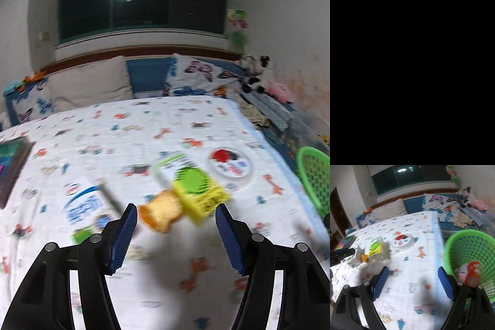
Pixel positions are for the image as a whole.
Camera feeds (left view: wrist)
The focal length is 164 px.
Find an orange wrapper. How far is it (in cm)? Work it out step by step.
Position in the image: (161, 213)
Edges: (144, 224), (180, 201)
Size in the image = √((180 − 144)² + (224 − 201)²) = 43 px
Physical size ≈ 5.5 cm
Depth = focal length × physical size / size in the image = 164 × 5.5 / 43 = 21.0 cm
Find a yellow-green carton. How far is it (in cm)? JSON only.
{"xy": [197, 188], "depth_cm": 20.6}
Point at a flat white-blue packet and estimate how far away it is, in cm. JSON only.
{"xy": [82, 200], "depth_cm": 18.4}
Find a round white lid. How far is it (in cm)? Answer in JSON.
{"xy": [231, 164], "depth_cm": 28.0}
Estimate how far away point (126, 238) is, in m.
0.087
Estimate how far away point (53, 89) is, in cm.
82.1
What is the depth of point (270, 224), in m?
0.214
